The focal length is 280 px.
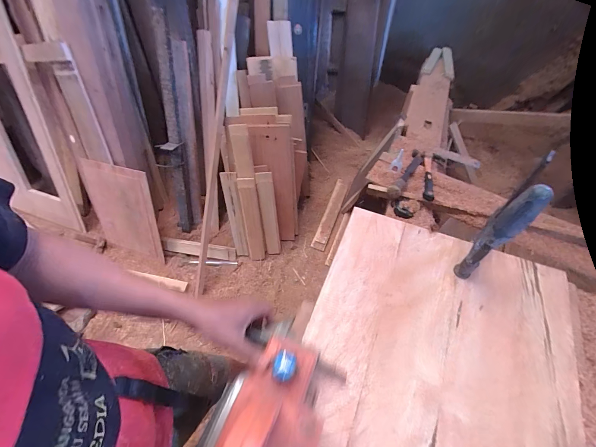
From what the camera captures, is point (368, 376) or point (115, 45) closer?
point (368, 376)

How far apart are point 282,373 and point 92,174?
1617 millimetres

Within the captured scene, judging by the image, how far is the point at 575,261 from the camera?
0.78 m

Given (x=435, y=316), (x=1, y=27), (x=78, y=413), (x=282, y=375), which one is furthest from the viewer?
(x=1, y=27)

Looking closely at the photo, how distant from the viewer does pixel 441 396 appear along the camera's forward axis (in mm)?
407

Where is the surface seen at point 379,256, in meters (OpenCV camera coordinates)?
(0.157, 0.064, 0.538)

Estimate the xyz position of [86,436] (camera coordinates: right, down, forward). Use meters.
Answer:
(-0.186, 0.187, 0.244)

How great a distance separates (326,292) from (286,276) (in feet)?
3.48

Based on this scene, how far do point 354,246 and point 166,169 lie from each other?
1.42 m

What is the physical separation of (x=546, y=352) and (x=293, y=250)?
4.032 feet

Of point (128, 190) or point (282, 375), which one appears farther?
point (128, 190)

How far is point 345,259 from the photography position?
1.748ft

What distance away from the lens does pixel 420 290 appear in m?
0.50

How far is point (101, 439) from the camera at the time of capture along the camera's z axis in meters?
0.26

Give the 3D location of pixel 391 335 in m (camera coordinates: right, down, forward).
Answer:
(0.152, 0.182, 0.453)

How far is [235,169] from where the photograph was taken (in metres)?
1.41

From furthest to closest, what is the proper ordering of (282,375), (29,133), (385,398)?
(29,133), (385,398), (282,375)

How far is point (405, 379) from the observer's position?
0.42 m

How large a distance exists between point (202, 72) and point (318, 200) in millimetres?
987

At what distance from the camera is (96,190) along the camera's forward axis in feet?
5.15

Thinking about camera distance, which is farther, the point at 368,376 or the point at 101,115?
the point at 101,115

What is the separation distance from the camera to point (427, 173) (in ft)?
3.03

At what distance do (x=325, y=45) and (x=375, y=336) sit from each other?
212.6cm
